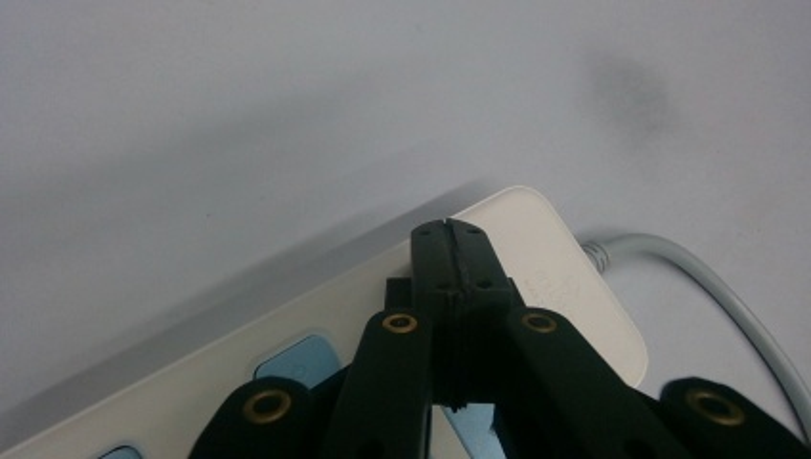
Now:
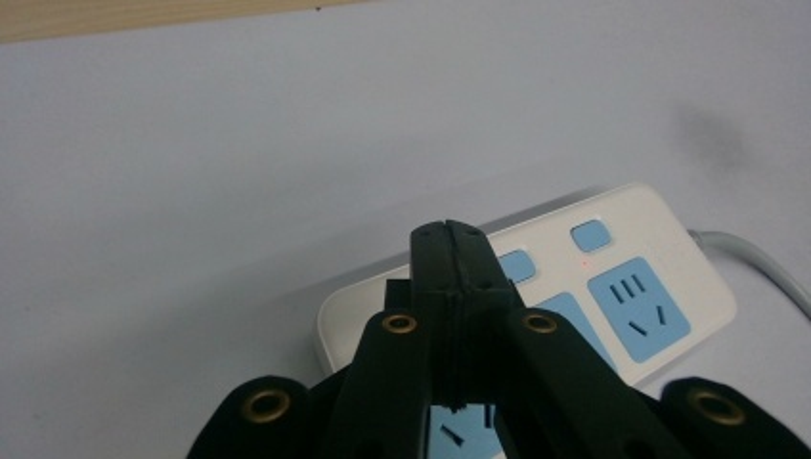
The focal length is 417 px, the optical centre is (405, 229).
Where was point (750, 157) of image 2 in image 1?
[674, 116]
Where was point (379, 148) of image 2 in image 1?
[128, 162]
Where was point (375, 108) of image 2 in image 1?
[125, 94]
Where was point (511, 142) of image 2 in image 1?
[351, 128]
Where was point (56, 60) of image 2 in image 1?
out of view
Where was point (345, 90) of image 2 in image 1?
[70, 69]
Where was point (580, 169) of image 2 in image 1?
[453, 158]
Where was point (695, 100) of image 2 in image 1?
[609, 44]
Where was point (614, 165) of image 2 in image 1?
[502, 146]
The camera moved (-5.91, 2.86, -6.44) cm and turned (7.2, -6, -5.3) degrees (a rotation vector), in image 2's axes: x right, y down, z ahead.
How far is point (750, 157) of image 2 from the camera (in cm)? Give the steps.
Same point in image 1: (674, 116)
Lens distortion: small
Corrected for the turn = (674, 116) rotated by (-7.2, 6, 5.3) degrees = (741, 193)
Parallax in y = 193 − 157 = 36 px
Pixels from centre = 193 − 229 = -36 px
Depth = (focal length × move down − pixels from centre × move ahead) ÷ parallax = (417 × 2.86 − (-36) × (-6.44)) ÷ 36 = (1192.62 − 231.84) ÷ 36 = 960.78 ÷ 36 = 26.7 cm
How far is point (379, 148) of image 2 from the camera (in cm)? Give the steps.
Same point in image 1: (128, 162)
Lens distortion: small
Corrected for the turn = (128, 162) rotated by (-7.2, 6, 5.3) degrees = (195, 196)
Parallax in x = 195 − 379 = -184 px
Pixels from centre = 195 − 405 = -210 px
Depth = (focal length × move right − pixels from centre × move ahead) ÷ parallax = (417 × (-5.91) − (-210) × (-6.44)) ÷ (-184) = (-2464.47 − 1352.4) ÷ (-184) = -3816.87 ÷ (-184) = 20.7 cm
